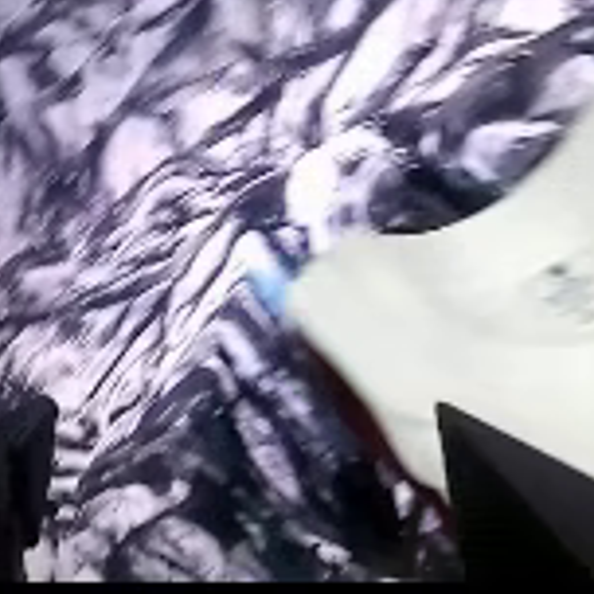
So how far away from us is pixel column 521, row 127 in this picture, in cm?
Around 42.8 cm
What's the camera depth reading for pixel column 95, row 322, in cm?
Around 50.4 cm
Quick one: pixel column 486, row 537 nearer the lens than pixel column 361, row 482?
Yes
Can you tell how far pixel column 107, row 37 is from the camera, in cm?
Around 51.2 cm
